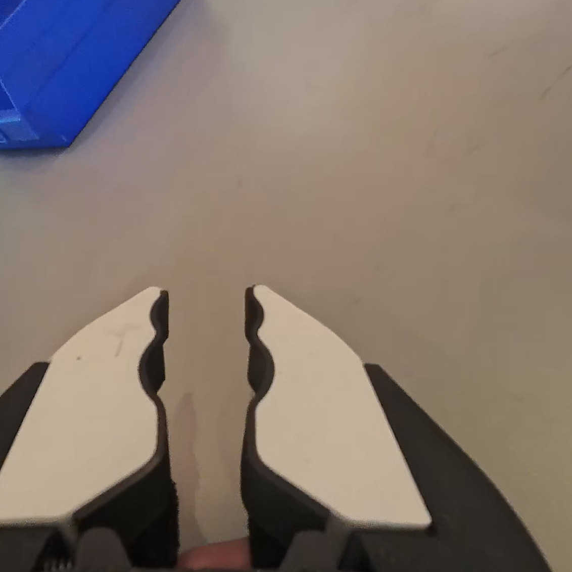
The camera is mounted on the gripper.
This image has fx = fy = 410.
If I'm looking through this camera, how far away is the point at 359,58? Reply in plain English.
The depth of the point at 359,58 is 28.8 cm.

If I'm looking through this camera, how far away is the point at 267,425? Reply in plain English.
The depth of the point at 267,425 is 7.7 cm.

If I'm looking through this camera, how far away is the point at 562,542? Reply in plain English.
The depth of the point at 562,542 is 12.3 cm.

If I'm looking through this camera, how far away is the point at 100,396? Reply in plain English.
The depth of the point at 100,396 is 7.6 cm.

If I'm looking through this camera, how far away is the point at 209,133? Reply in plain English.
The depth of the point at 209,133 is 30.5 cm.

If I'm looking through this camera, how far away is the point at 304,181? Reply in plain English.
The depth of the point at 304,181 is 24.1 cm.

